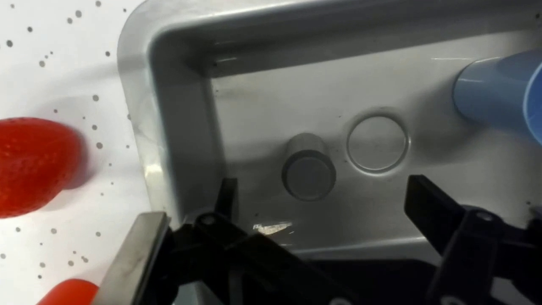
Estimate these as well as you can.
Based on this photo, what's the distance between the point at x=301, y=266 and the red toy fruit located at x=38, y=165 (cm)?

12.2 centimeters.

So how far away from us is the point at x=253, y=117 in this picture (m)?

0.200 meters.

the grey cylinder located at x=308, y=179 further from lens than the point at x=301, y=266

Yes.

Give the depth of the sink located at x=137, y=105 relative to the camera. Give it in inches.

5.5 inches.

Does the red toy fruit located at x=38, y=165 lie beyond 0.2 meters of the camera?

No.

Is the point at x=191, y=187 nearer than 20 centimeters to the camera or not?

Yes.

